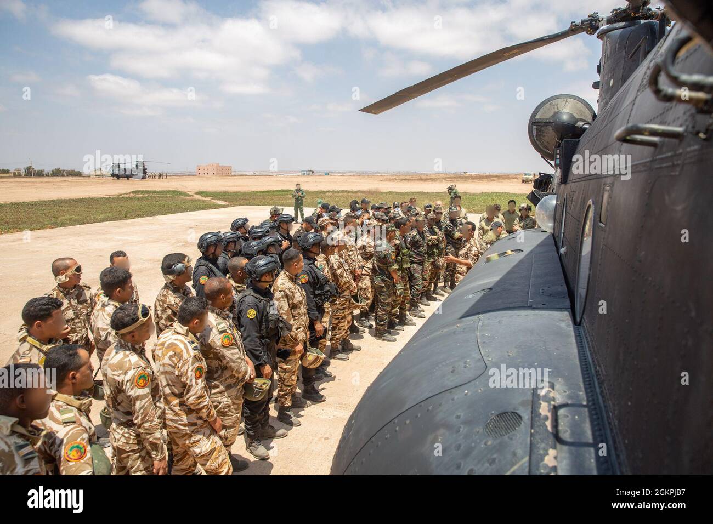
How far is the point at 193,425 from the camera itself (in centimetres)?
384

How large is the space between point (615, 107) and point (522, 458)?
10.1ft

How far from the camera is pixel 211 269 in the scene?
23.0 feet

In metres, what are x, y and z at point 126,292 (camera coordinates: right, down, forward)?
(-2.51, 0.33, 4.96)

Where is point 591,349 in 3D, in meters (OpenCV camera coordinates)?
(1.44, 0.54, 2.78)

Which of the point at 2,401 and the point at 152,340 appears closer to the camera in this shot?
the point at 2,401

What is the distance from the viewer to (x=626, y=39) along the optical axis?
5.20 meters

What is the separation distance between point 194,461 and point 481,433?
9.62ft

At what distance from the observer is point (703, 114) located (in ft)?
4.52

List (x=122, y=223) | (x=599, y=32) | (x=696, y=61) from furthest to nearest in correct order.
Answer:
(x=122, y=223) > (x=599, y=32) > (x=696, y=61)

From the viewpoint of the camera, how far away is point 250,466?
199 inches

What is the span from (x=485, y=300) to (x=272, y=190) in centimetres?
5547

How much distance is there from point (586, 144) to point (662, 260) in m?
3.72

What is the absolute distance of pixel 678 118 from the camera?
1.67 metres

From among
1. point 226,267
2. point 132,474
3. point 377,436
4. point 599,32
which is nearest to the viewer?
point 377,436

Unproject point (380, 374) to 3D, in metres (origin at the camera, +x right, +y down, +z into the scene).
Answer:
(0.21, 0.95, 3.84)

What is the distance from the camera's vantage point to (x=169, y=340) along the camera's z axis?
147 inches

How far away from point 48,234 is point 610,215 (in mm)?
21800

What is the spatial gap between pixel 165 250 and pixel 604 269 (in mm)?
16113

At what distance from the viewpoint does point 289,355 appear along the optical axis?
5793 mm

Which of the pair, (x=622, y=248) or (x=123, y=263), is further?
(x=123, y=263)

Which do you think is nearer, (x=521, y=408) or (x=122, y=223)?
(x=521, y=408)

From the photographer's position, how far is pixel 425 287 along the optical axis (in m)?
11.1
